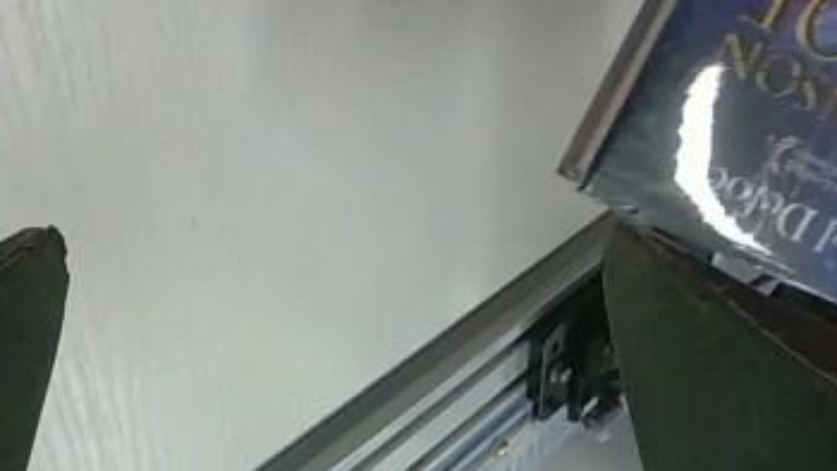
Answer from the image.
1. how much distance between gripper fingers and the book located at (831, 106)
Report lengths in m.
The fingertips are 0.178 m from the book located at (831, 106).
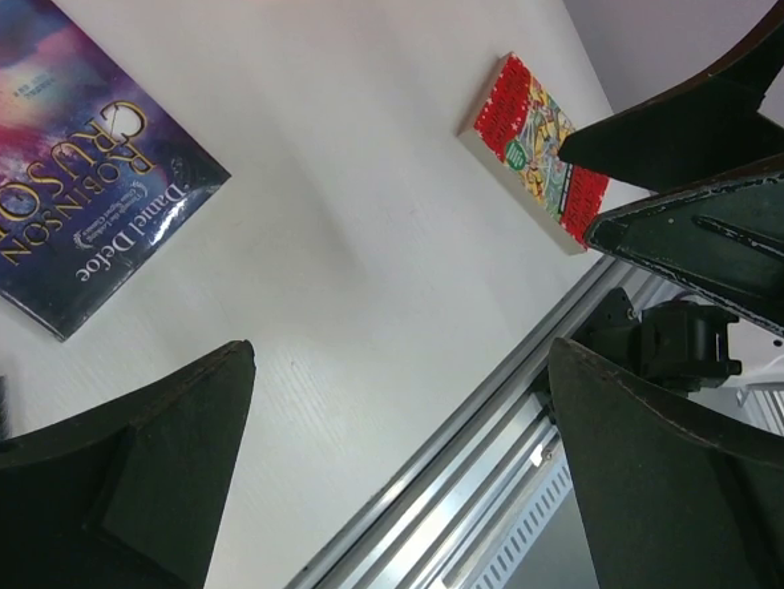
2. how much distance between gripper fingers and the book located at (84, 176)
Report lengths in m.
The fingertips are 0.263 m from the book located at (84, 176).
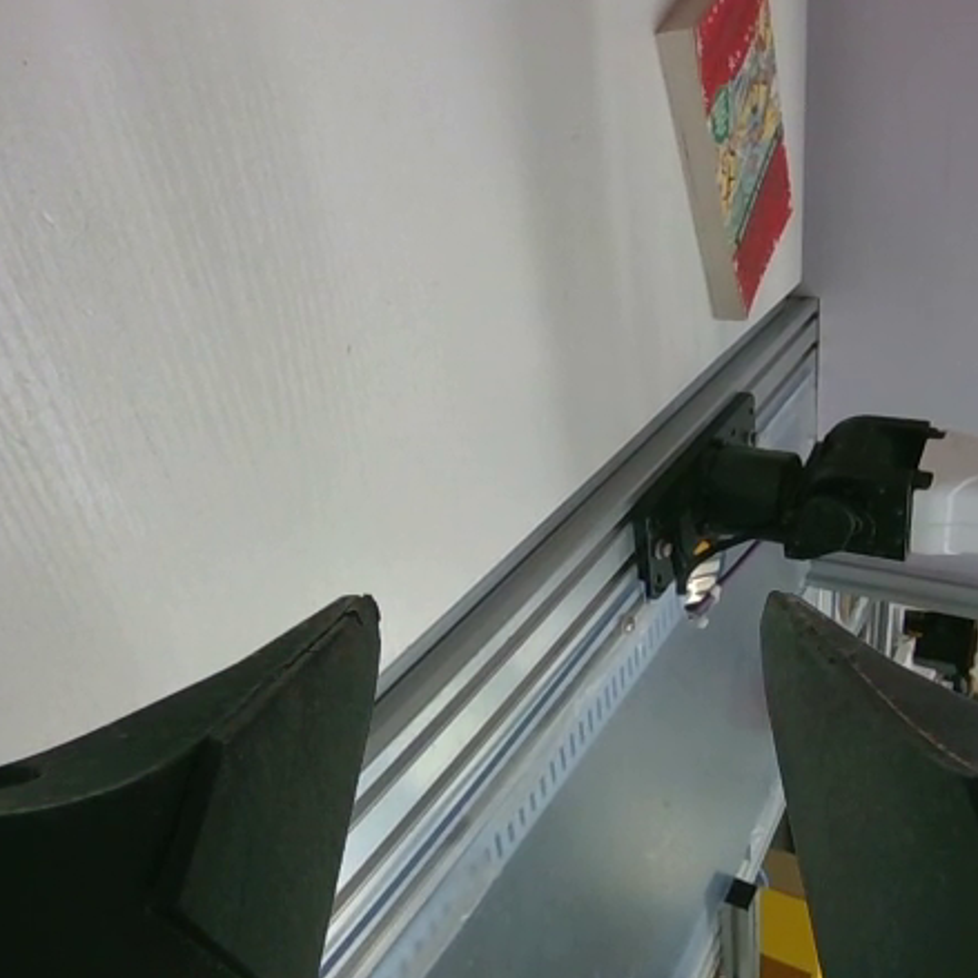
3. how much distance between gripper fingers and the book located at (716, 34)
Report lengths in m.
The fingertips are 0.442 m from the book located at (716, 34).
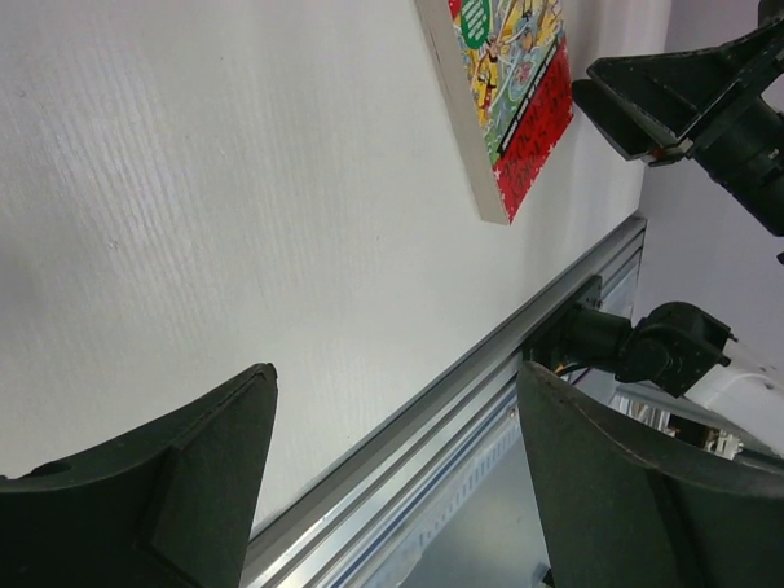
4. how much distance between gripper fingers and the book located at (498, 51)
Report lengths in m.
The fingertips are 0.241 m from the book located at (498, 51).
